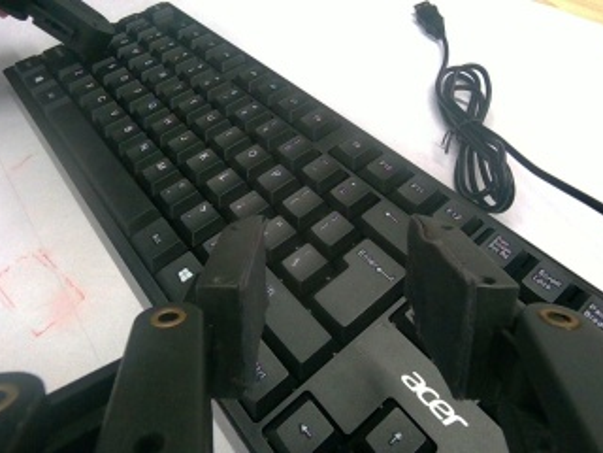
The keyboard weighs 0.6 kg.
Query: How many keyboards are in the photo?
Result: One keyboard
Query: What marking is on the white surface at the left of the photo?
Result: There are faint red lines and smudges on it.
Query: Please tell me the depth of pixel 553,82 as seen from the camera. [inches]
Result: 10.3 inches.
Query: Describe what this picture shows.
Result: A black Acer keyboard lies on a white surface beside a coiled black cable, with dark gripper jaws in the foreground and another dark object over the keyboard's far end.
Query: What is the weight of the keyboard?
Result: The keyboard weighs 0.6 kg.
